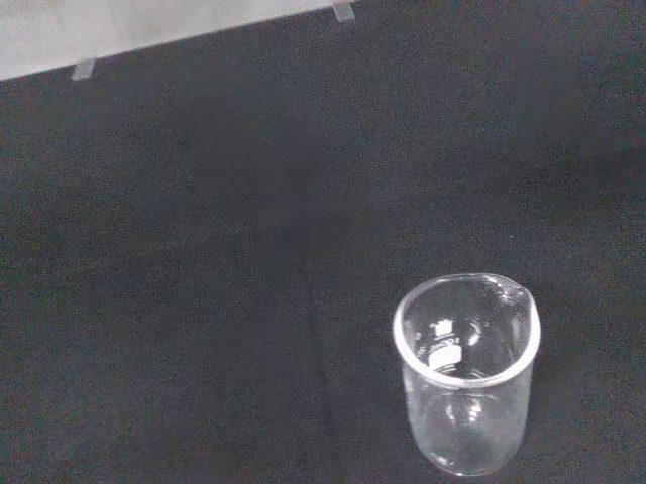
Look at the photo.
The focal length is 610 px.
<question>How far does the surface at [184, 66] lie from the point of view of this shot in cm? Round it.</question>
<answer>Approx. 62 cm</answer>
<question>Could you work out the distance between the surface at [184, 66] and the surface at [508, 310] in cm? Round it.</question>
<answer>Approx. 45 cm</answer>
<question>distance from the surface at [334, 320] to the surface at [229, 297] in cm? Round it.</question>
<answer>Approx. 7 cm</answer>
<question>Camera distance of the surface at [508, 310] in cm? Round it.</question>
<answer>Approx. 28 cm</answer>
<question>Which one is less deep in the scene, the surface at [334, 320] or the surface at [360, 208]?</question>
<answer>The surface at [334, 320]</answer>
